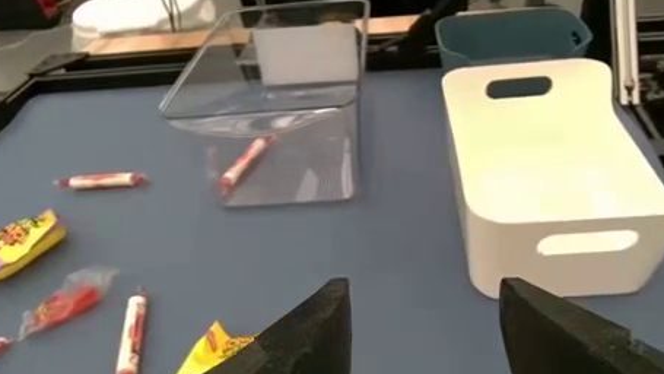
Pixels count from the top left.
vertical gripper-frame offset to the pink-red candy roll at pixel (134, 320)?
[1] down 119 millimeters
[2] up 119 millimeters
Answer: [1]
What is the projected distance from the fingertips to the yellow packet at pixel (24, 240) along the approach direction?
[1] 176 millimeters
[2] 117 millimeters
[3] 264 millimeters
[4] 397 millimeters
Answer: [3]
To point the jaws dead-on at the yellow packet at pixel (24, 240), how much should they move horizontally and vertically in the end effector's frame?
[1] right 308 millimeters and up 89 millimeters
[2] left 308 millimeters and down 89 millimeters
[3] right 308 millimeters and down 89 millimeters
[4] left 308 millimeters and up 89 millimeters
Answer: [2]
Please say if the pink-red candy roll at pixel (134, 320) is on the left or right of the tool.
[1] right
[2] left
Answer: [2]
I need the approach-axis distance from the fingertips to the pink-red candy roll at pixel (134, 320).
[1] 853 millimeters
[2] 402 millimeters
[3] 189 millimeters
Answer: [3]
